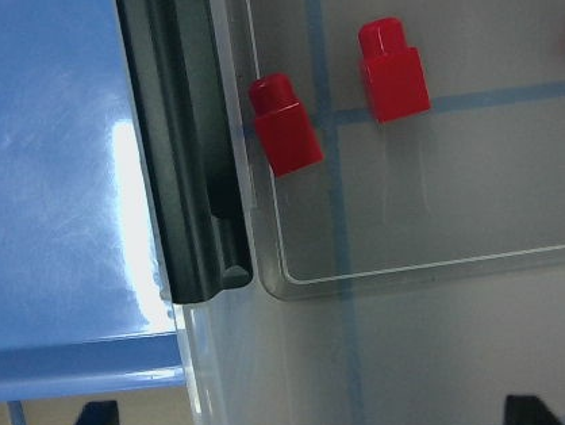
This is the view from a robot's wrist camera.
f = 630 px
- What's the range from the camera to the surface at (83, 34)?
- ~38.2 cm
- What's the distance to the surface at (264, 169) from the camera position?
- ~40.3 cm
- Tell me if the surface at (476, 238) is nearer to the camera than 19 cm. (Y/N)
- N
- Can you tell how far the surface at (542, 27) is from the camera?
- ~39.3 cm
